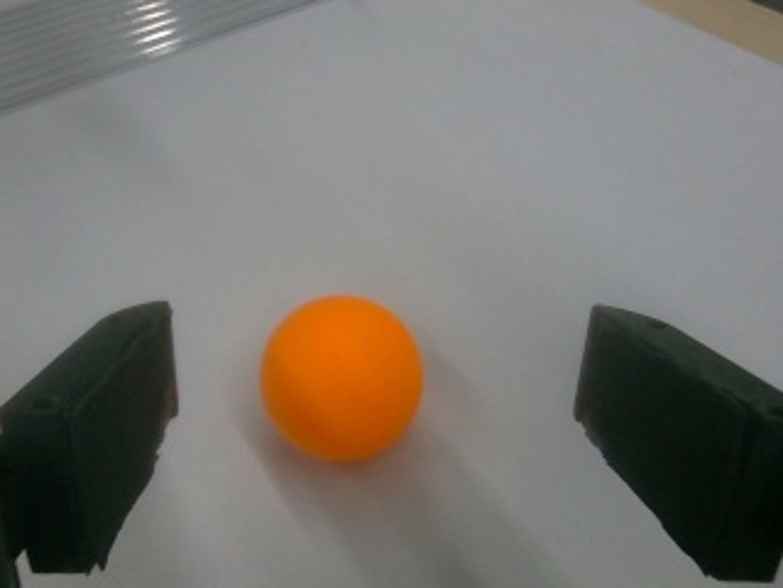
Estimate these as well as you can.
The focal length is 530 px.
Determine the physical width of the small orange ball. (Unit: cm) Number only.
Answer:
3.8
